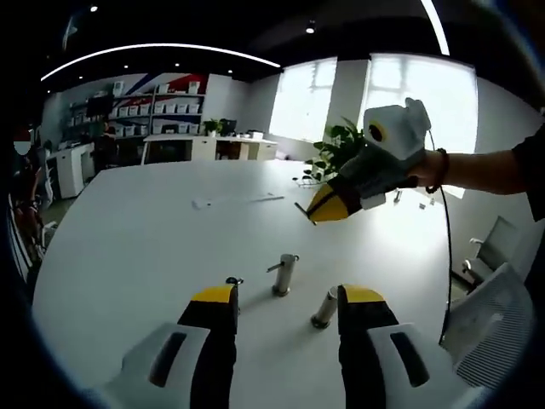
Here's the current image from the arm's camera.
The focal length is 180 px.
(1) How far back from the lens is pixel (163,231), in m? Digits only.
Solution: 0.31
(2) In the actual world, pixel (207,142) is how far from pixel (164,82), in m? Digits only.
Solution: 3.29
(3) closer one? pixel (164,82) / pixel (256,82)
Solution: pixel (164,82)
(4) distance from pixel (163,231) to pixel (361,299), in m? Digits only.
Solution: 0.37
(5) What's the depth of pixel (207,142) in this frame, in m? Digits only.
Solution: 2.61
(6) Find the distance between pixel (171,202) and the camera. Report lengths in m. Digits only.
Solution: 0.43
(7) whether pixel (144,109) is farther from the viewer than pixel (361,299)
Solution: Yes.
